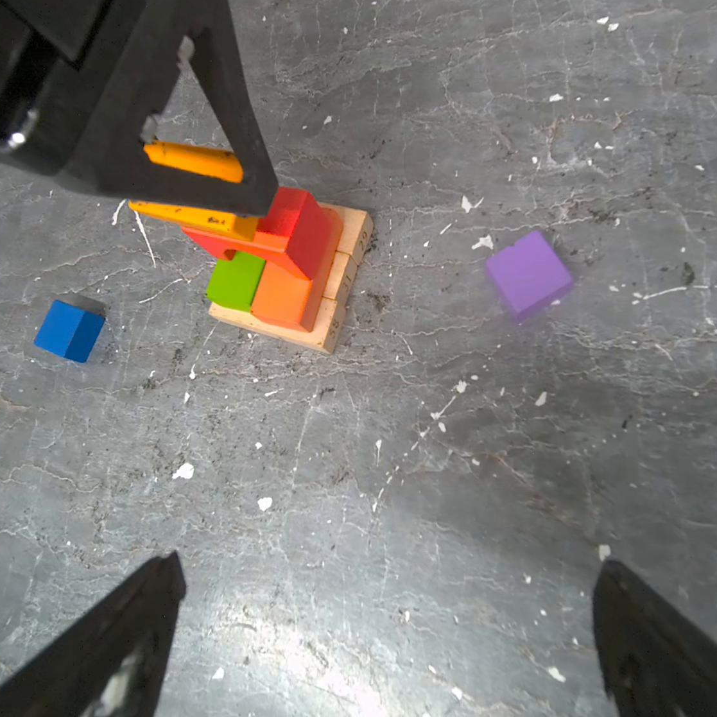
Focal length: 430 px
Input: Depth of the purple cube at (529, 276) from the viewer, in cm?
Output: ~19.9 cm.
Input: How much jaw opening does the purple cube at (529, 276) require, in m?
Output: ~0.031 m.
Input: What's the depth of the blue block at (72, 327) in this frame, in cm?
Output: ~26.5 cm.
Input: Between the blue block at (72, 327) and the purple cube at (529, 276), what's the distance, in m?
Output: ~0.268 m.
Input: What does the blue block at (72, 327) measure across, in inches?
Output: ~1.3 in.
